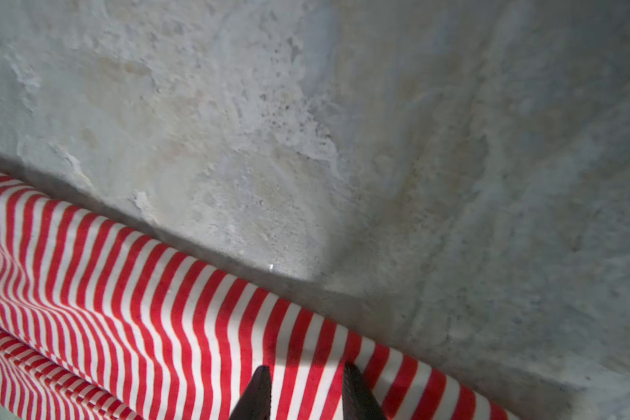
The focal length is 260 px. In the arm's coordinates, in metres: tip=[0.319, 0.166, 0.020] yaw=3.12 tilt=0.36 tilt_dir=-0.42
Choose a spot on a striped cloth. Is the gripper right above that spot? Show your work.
Striped cloth: at (106, 335)
Where the gripper would land: (301, 376)
Offset right in the picture: about -0.099 m
Offset up in the picture: about -0.008 m, after correcting for the viewing angle (in raw pixels, the point is above the landing spot)
Picture right, in the arm's axes = (cos(yaw), sin(yaw)) = (cos(3.12), sin(3.12)) = (-1.000, 0.022)
Picture up, in the arm's axes = (-sin(yaw), cos(yaw)) = (-0.022, -1.000)
Move = offset right * picture right + offset up * picture up = -0.099 * (-1.000, 0.022) + (-0.008) * (-0.022, -1.000) = (0.099, 0.006) m
Goal = tip + move = (0.319, 0.166) + (0.099, 0.006) = (0.418, 0.172) m
Length of the move = sqrt(0.099^2 + 0.006^2) = 0.099 m
Lined up (within 0.02 m)? 0.099 >= 0.02, so no
